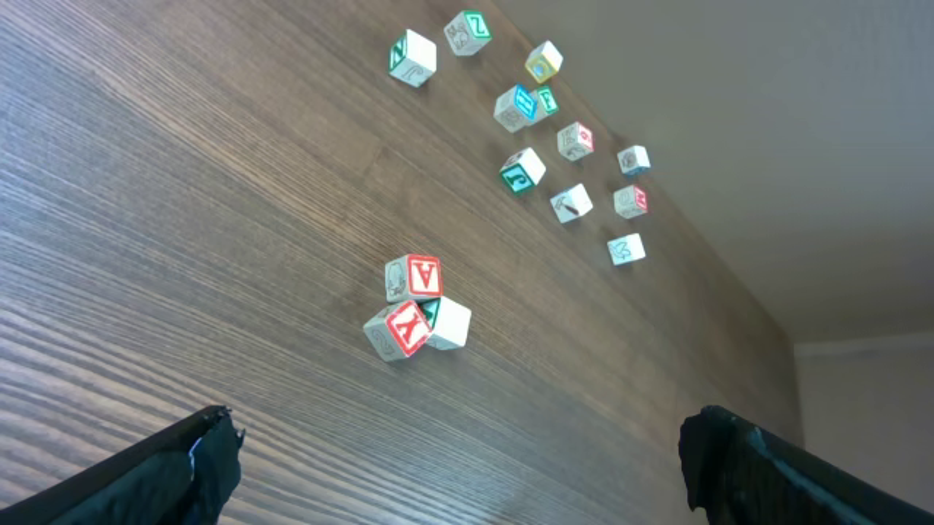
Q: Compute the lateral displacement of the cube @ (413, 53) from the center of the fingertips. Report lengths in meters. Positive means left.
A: 0.045
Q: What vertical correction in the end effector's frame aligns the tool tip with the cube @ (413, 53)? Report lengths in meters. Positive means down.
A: -0.057
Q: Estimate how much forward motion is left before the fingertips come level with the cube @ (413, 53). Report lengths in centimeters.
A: 35.7
